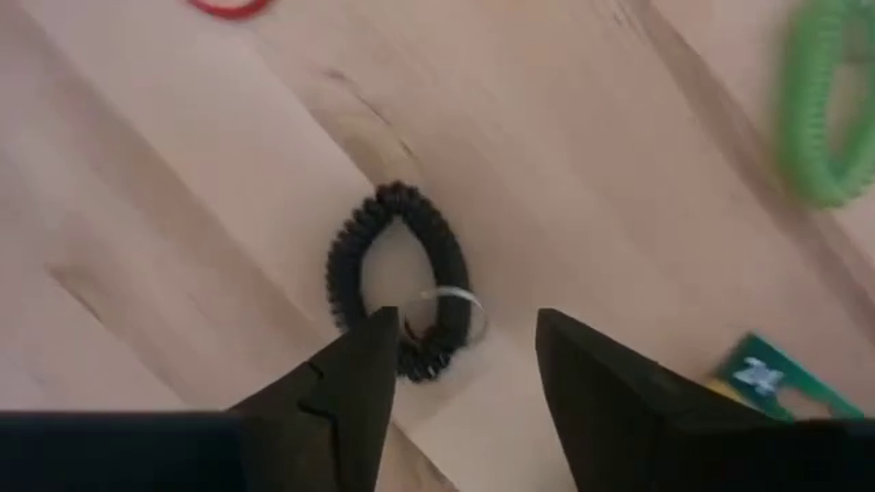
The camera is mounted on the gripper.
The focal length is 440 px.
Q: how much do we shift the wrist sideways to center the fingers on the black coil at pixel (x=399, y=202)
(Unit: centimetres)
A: left 2.0 cm
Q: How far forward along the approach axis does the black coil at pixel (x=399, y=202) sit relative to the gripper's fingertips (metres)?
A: ~0.028 m
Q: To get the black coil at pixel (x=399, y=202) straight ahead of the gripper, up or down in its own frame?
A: up
